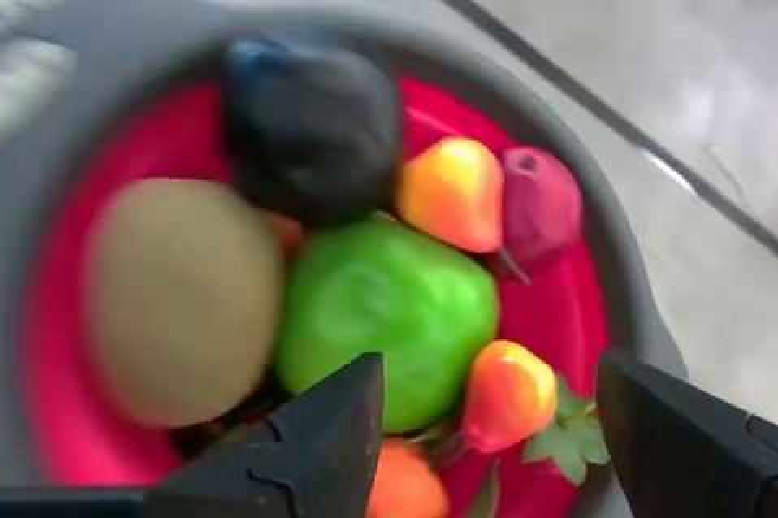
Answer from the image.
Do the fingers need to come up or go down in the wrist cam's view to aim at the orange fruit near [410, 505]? To aim directly at the orange fruit near [410, 505], the end effector must shift, in its own camera frame, down.
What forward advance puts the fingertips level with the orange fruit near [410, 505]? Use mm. To be level with the orange fruit near [410, 505], the gripper must still advance 31 mm.
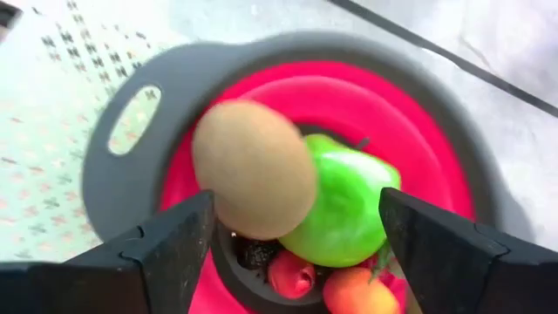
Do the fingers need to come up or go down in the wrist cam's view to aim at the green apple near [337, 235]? To aim directly at the green apple near [337, 235], the end effector must shift, in its own camera frame, down.
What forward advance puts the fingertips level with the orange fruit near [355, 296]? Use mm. To be level with the orange fruit near [355, 296], the gripper must still advance 21 mm.
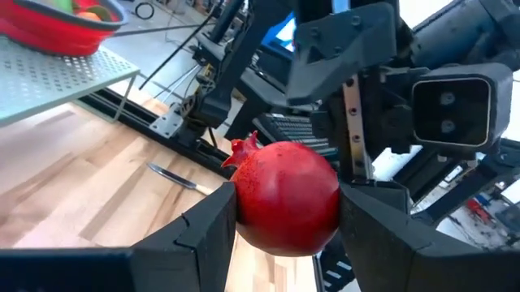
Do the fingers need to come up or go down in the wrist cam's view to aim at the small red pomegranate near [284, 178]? To aim directly at the small red pomegranate near [284, 178], the end effector must shift, in its own camera frame, up.
